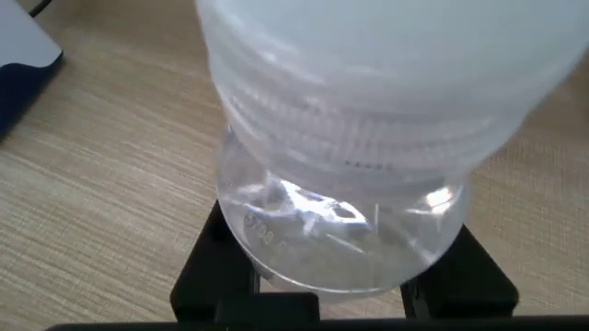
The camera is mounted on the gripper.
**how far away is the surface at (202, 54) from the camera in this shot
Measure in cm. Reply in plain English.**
The distance from the camera to the surface at (202, 54) is 27.2 centimeters.

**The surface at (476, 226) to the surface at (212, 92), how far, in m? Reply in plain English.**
Measured in 3D, the distance from the surface at (476, 226) to the surface at (212, 92) is 0.232 meters.

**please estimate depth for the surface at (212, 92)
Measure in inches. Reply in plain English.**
From the lens, the surface at (212, 92) is about 10.1 inches away.

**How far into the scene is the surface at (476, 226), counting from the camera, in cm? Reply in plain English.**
The depth of the surface at (476, 226) is 21.9 centimeters.

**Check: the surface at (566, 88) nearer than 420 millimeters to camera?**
yes

